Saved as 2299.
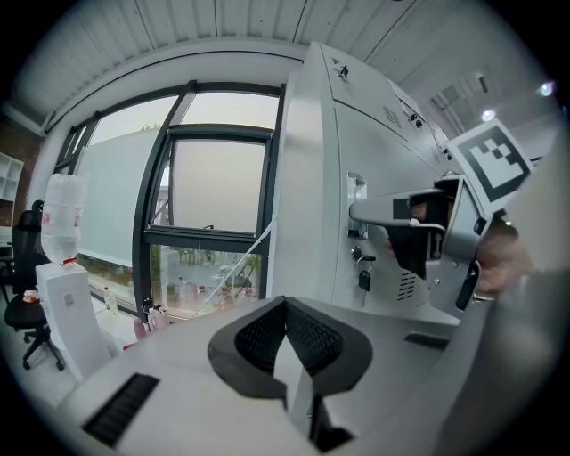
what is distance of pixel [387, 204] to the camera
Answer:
0.116 metres
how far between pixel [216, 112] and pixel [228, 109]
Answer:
0.109 metres
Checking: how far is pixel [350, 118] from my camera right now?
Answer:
0.212 metres
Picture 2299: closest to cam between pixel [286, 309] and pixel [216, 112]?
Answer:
Pixel [286, 309]
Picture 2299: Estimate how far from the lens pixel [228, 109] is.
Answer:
0.913 metres
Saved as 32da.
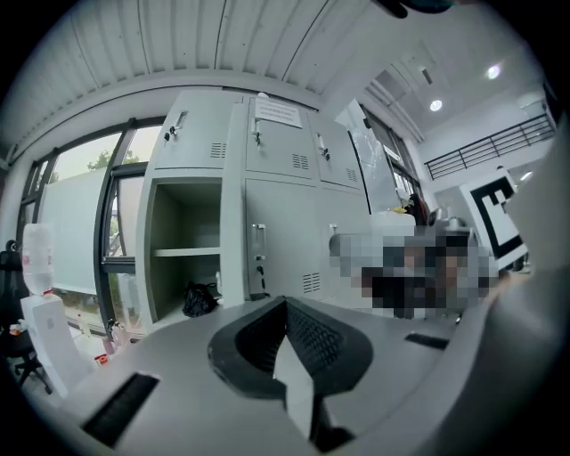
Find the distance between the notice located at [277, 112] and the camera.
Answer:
0.497 metres
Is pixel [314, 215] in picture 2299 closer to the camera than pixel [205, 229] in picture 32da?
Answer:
Yes
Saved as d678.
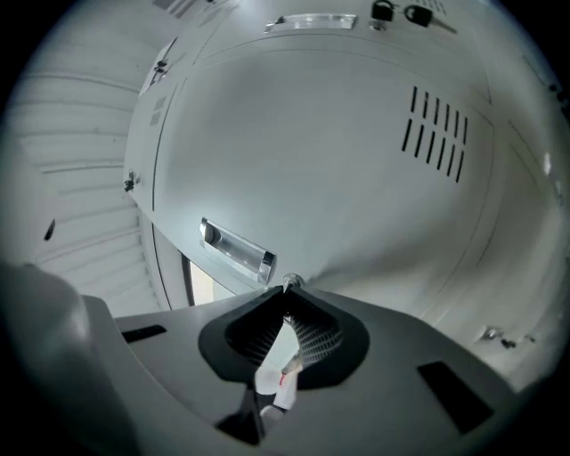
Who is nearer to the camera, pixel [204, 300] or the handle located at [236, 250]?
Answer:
The handle located at [236, 250]
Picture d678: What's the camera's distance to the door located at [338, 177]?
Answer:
0.096 metres
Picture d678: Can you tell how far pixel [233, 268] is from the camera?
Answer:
0.152 metres
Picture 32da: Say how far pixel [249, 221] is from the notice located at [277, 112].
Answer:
0.523 metres
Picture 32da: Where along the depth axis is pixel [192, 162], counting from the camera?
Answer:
0.342 metres
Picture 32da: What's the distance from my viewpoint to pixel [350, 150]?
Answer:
0.644 metres
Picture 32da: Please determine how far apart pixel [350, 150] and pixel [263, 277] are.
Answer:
0.774 metres
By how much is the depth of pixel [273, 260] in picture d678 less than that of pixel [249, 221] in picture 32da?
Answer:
0.257 metres
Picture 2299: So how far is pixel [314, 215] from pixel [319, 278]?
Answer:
0.095 metres
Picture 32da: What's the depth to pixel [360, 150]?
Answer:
0.732 metres
